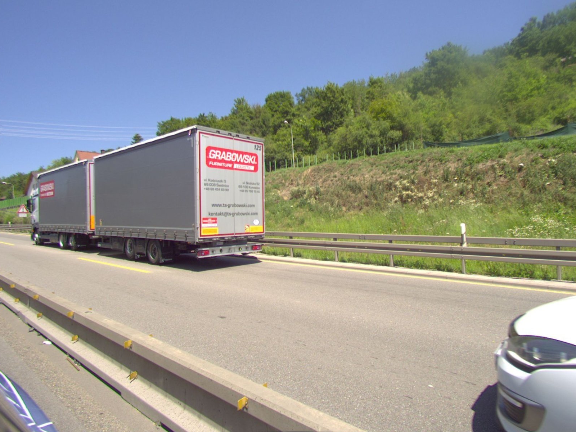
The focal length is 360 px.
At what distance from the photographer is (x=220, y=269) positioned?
1065cm

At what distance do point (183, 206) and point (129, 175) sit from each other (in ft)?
12.4

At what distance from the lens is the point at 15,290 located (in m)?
6.25

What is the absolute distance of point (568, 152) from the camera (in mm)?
19794

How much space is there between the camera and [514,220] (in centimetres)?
1600

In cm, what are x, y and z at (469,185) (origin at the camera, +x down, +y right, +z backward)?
(-175, 1075, -2086)

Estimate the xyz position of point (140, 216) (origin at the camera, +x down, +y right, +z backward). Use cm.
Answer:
(3, -498, -1233)

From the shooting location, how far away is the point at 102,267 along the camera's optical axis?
11.9 metres

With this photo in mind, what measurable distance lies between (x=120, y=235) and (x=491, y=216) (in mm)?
15992

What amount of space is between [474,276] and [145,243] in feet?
33.2

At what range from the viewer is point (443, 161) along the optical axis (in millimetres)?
24546

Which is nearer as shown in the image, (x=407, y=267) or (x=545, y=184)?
(x=407, y=267)

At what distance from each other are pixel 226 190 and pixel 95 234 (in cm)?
886

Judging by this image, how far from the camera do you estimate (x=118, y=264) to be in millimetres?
12616

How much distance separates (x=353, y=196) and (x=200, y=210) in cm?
1707

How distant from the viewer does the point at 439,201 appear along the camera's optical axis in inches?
792

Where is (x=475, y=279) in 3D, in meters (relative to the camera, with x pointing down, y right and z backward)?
(1.38, 4.19, -7.88)

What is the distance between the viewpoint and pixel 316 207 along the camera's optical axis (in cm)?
2584

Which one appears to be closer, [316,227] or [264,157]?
[264,157]

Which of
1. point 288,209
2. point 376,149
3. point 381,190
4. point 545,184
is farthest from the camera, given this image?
point 376,149

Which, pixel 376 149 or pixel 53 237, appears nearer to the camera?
pixel 53 237

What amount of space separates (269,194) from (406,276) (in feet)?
14.1

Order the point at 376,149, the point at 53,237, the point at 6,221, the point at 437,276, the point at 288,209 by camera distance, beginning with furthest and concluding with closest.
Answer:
1. the point at 6,221
2. the point at 376,149
3. the point at 53,237
4. the point at 288,209
5. the point at 437,276
